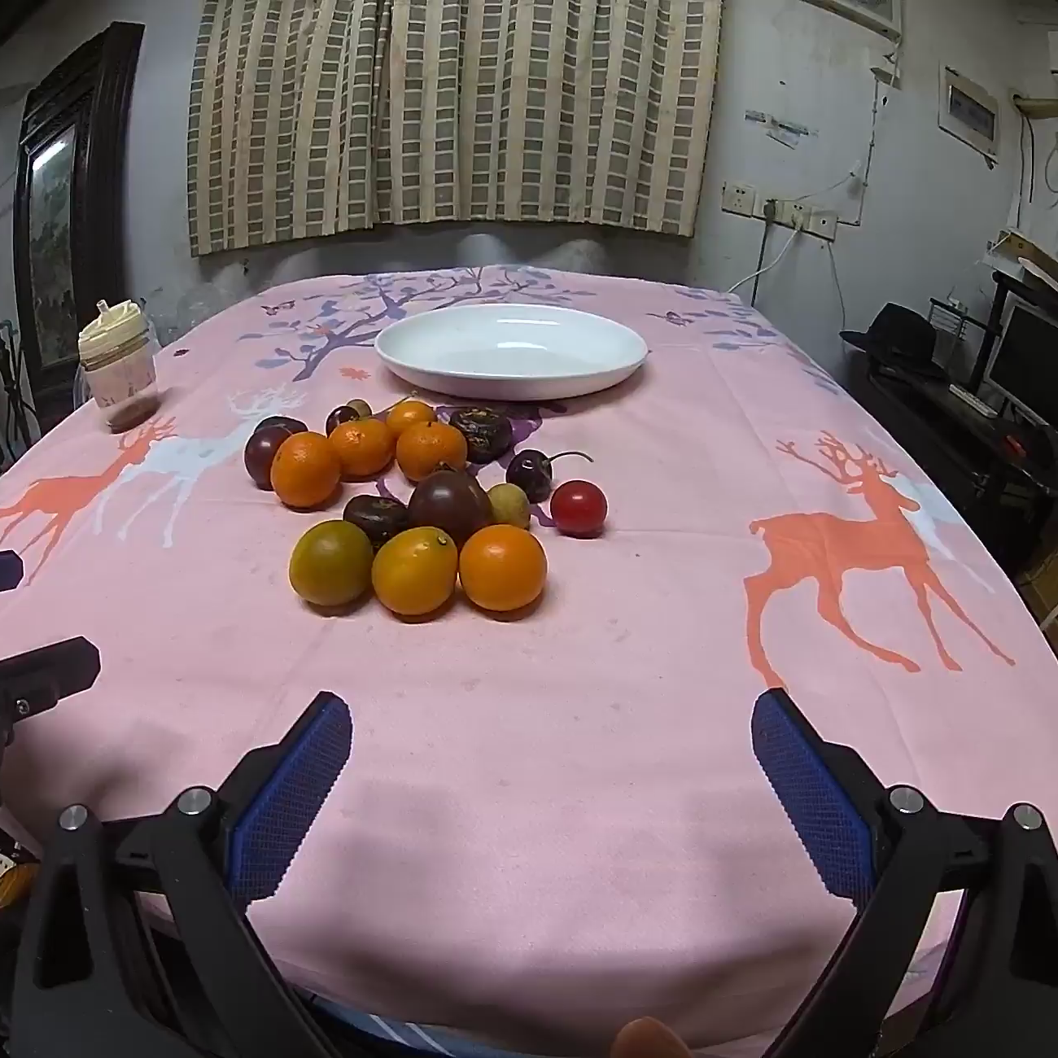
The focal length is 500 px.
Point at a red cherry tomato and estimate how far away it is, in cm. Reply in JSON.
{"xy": [579, 509], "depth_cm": 25.4}
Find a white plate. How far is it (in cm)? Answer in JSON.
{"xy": [461, 351], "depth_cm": 48.1}
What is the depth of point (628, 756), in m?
0.166
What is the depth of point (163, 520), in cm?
25.7
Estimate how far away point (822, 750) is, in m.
0.080
